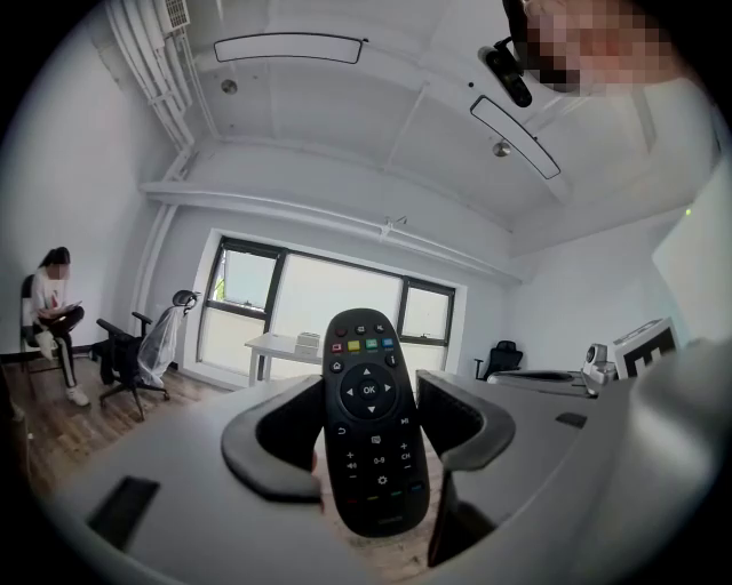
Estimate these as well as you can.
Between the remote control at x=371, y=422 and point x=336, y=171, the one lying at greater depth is point x=336, y=171.
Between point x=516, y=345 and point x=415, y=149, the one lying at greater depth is point x=516, y=345.
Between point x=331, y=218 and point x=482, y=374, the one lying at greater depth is point x=482, y=374.
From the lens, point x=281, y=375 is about 1.9 meters away.
